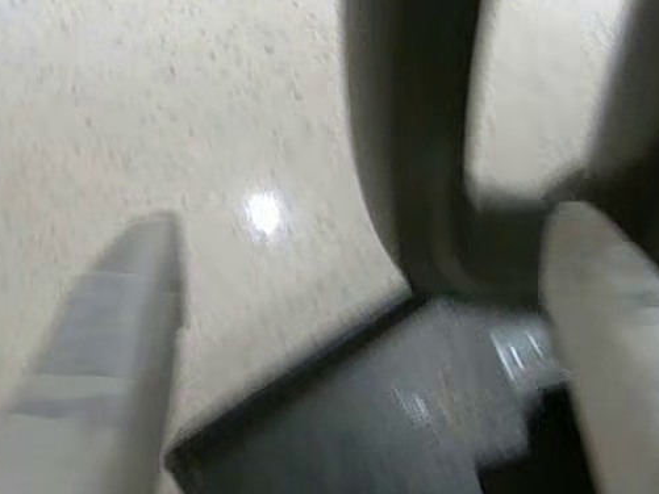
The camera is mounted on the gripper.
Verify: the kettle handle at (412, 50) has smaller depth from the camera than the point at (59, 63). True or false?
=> True.
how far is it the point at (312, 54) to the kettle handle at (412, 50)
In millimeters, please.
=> Best guess: 291 millimeters.
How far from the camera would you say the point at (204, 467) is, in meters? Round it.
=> I'd say 0.27 meters.
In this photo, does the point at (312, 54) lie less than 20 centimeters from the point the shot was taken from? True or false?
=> False.
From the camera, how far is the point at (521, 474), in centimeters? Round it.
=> Close to 27 centimeters.
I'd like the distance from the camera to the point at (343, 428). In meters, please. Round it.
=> Approximately 0.28 meters.
